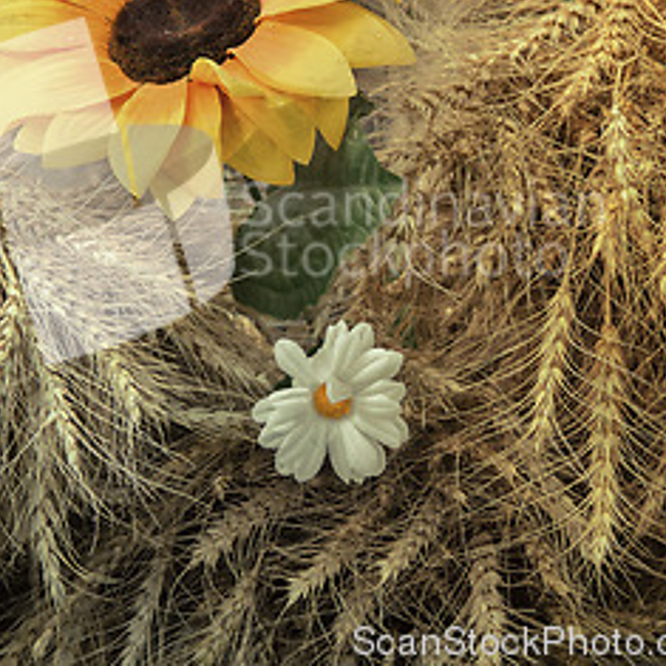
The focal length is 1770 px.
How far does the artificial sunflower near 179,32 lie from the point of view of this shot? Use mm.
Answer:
709 millimeters
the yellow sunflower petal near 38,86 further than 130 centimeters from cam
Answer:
no
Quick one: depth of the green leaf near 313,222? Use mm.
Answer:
760 millimeters
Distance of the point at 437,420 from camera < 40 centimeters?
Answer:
no
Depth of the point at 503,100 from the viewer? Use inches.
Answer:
31 inches
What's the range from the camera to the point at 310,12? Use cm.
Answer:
71 centimeters
